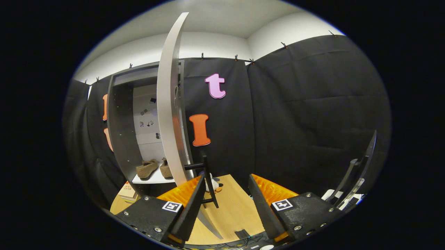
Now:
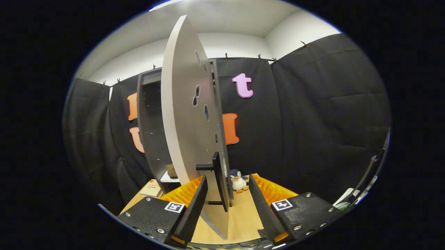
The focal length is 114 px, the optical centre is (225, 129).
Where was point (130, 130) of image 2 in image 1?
[104, 130]
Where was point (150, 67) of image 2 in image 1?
[126, 66]
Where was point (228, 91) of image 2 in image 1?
[199, 91]
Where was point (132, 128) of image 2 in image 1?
[106, 129]
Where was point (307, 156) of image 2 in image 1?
[281, 157]
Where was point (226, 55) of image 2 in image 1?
[202, 55]
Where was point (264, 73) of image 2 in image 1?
[239, 73]
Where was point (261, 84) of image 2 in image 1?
[235, 85]
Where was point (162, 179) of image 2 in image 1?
[133, 180]
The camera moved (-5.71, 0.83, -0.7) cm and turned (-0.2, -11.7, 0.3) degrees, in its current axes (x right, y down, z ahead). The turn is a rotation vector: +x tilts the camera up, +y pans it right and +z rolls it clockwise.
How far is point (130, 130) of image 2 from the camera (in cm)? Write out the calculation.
Same point in image 1: (104, 130)
Lens distortion: too large to triangulate
Depth ~ 79.8 cm
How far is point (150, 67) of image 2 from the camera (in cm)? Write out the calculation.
Same point in image 1: (126, 66)
Lens distortion: too large to triangulate
Depth ~ 80.8 cm
